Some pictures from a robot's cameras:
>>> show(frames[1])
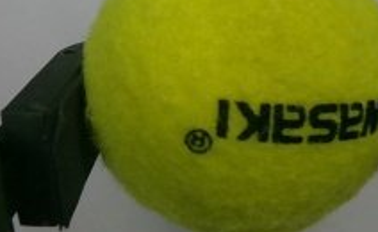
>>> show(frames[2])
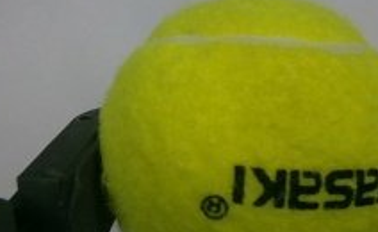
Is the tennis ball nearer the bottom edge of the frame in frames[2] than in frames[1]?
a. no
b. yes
b

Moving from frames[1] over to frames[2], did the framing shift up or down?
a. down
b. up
b

